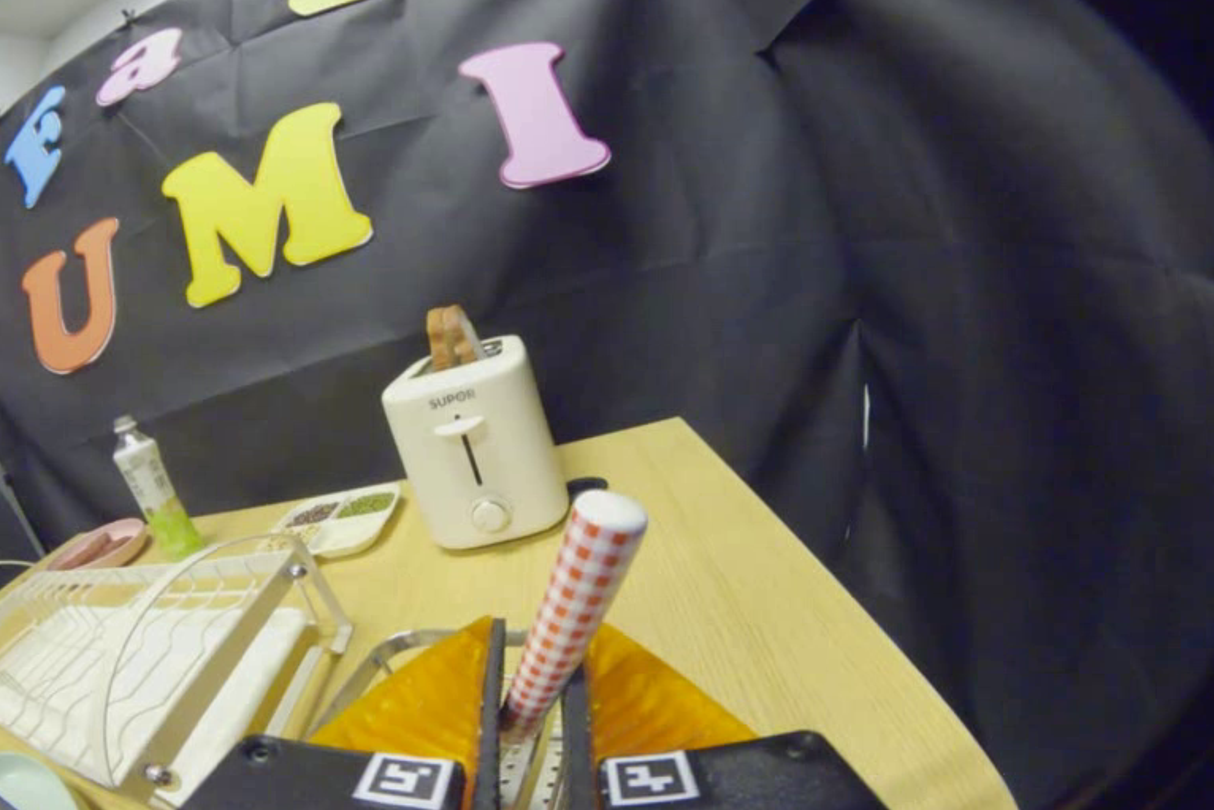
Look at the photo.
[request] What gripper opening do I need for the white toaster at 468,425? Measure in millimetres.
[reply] That'd be about 118 millimetres.
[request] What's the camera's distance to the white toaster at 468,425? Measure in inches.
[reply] Close to 14.6 inches.
